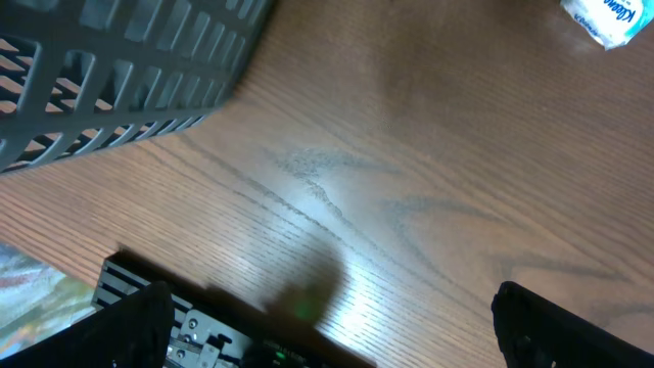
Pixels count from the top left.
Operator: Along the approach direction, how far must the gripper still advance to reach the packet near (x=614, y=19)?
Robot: 18.9 cm.
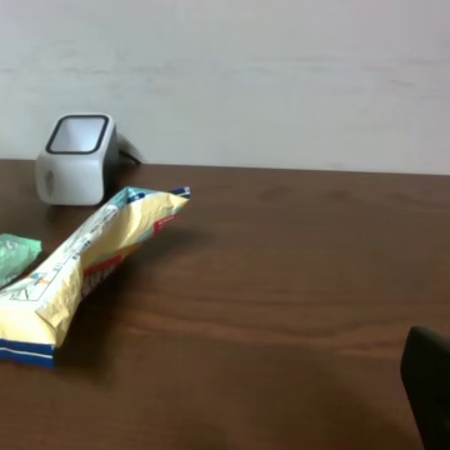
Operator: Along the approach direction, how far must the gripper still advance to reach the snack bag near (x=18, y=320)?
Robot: 13.3 cm.
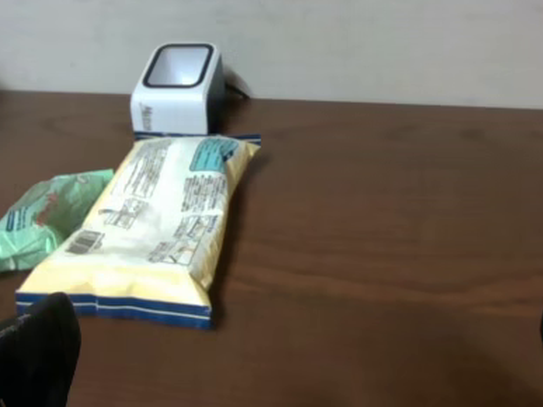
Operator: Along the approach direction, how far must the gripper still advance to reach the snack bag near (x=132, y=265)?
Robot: 16.9 cm.
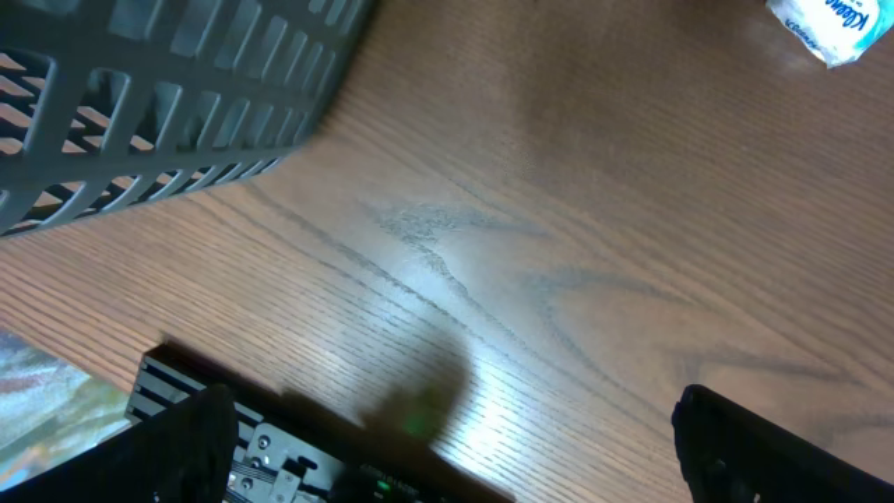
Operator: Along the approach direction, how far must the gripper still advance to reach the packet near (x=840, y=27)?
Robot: 18.9 cm.
